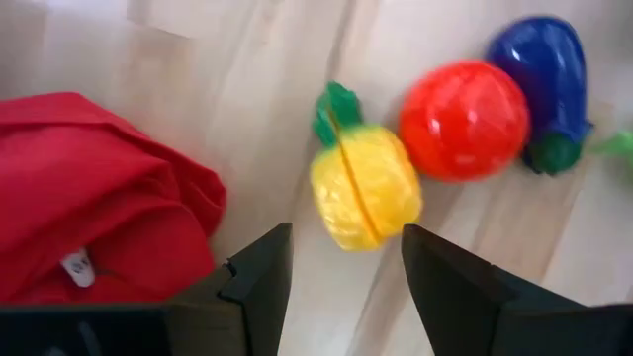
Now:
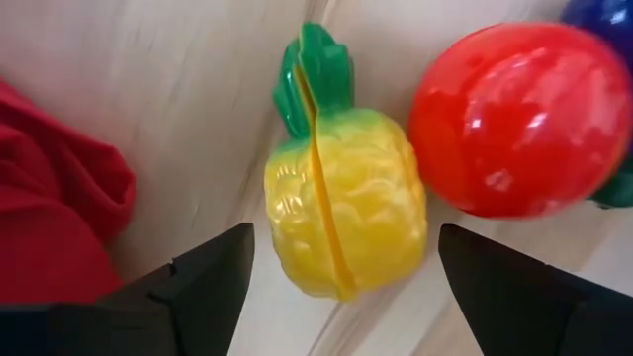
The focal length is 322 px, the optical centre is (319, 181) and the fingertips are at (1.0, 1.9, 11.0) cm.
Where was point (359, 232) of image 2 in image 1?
[379, 201]
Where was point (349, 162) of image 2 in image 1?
[366, 157]
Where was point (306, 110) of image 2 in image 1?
[333, 129]
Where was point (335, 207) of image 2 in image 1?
[361, 186]
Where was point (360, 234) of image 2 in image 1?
[380, 202]
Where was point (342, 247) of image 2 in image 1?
[370, 212]
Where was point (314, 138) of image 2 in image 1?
[341, 145]
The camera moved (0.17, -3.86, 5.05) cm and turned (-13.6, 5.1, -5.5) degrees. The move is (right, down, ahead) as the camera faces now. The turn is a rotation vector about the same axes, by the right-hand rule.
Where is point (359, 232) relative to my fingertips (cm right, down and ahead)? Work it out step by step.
Same point in image 1: (379, 201)
Lens distortion: small
With the camera's turn undone = (379, 201) rotated by (13.6, -5.1, 5.5) degrees = (352, 129)
Shift in y = 129 - 232 = -103 px
Pixels from centre = 129 - 181 = -52 px
Depth = (focal length * move down - pixels from centre * move ahead) / shift = (322 * (-3.86) - (-52) * 5.05) / (-103) = (-1242.92 - (-262.6)) / (-103) = -980.32 / (-103) = 9.5 cm
Right of the camera = (x - centre x) * depth / focal length = (359 - 319) * 9.5 / 322 = 1.2 cm
Down from the camera = (y - centre y) * depth / focal length = (232 - 181) * 9.5 / 322 = 1.5 cm
From the fingertips = (right, down, depth) - fingertips = (1.2, 1.5, 9.5) - (1.0, 1.9, 11.0) = (0.2, -0.4, -1.5) cm
Between the fingers? yes
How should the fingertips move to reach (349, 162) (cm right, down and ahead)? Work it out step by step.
Same point in image 1: (366, 157)
Lens distortion: small
With the camera's turn undone = (366, 157) rotated by (13.6, -5.1, 5.5) degrees = (344, 81)
Shift in y = 81 - 162 = -81 px
Pixels from centre = 81 - 181 = -100 px
Depth = (focal length * move down - pixels from centre * move ahead) / shift = (322 * (-3.86) - (-100) * 5.05) / (-81) = (-1242.92 - (-505)) / (-81) = -737.92 / (-81) = 9.1 cm
Right of the camera = (x - centre x) * depth / focal length = (349 - 319) * 9.1 / 322 = 0.8 cm
Down from the camera = (y - centre y) * depth / focal length = (162 - 181) * 9.1 / 322 = -0.5 cm
From the fingertips = (right, down, depth) - fingertips = (0.8, -0.5, 9.1) - (1.0, 1.9, 11.0) = (-0.2, -2.4, -1.9) cm
Between the fingers? no
